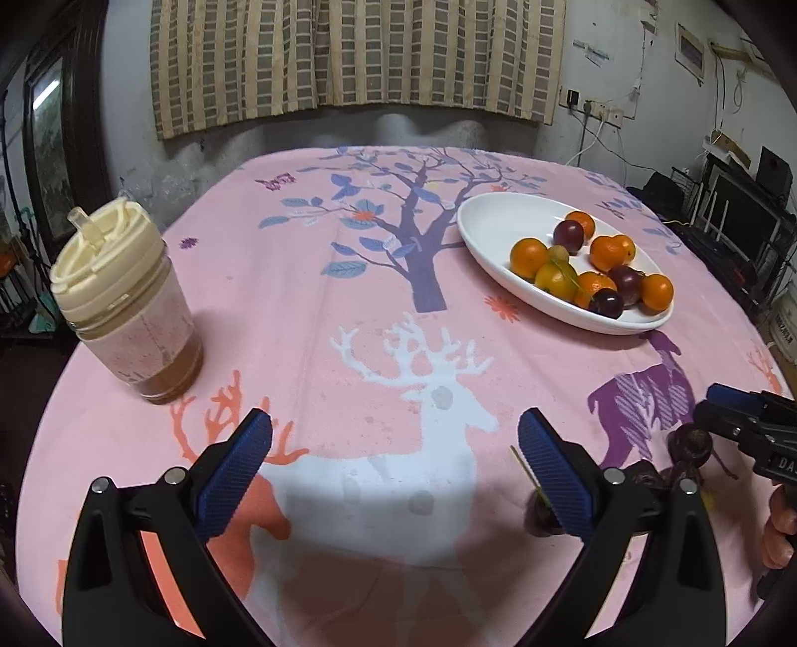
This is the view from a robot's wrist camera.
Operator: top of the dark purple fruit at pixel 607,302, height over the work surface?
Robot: 4.6 cm
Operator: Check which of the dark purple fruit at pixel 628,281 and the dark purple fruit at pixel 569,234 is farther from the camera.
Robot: The dark purple fruit at pixel 569,234
